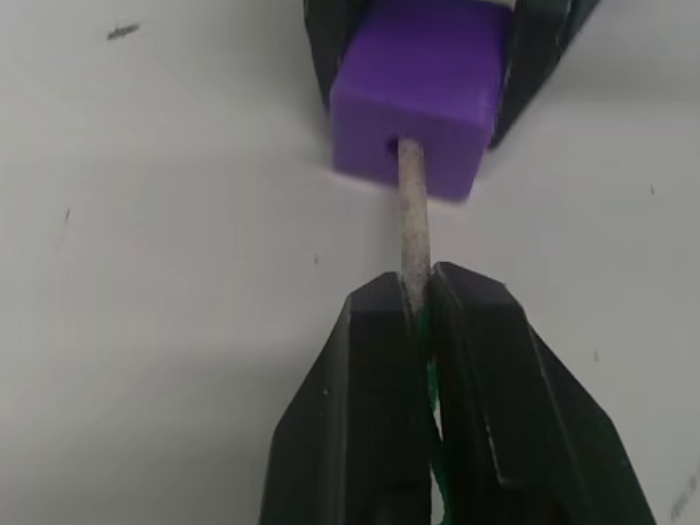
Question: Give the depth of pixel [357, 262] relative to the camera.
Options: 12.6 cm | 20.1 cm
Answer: 12.6 cm

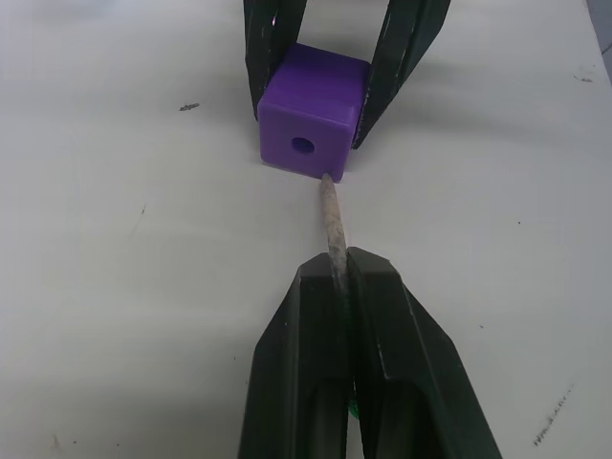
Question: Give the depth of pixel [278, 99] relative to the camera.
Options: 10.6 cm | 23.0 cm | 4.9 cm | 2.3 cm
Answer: 10.6 cm

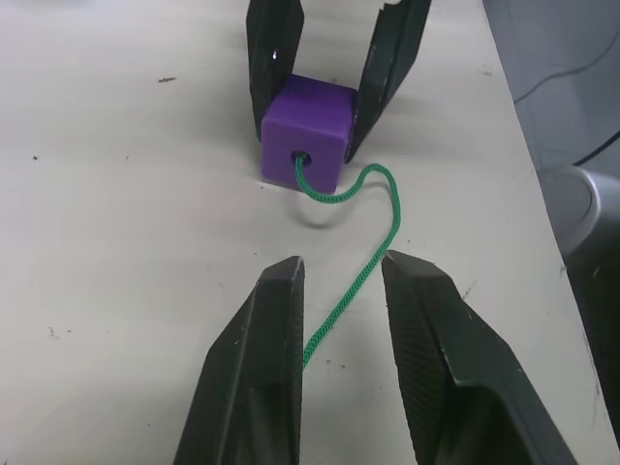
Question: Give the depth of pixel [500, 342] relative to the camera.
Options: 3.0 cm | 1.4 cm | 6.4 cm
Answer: 6.4 cm

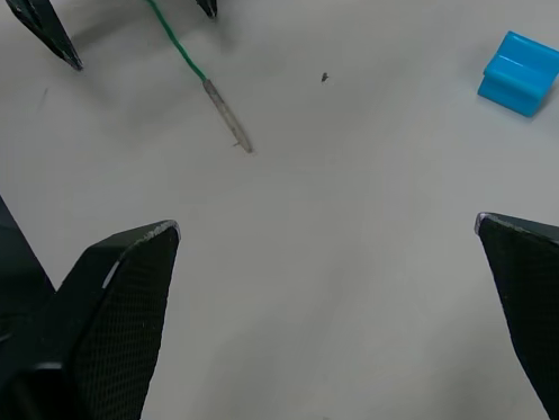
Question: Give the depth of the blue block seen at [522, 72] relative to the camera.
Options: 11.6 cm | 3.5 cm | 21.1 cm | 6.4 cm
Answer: 21.1 cm

